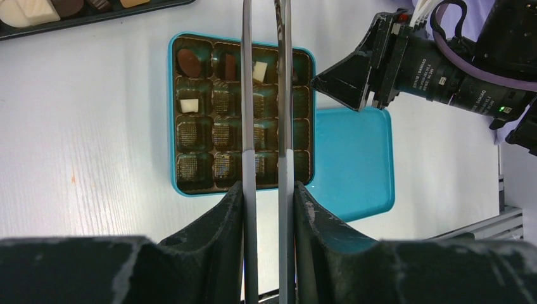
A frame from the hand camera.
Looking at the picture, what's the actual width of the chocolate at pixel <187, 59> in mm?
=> 23 mm
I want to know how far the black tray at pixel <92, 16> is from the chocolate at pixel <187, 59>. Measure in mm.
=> 107 mm
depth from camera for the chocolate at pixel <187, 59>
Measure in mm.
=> 309 mm
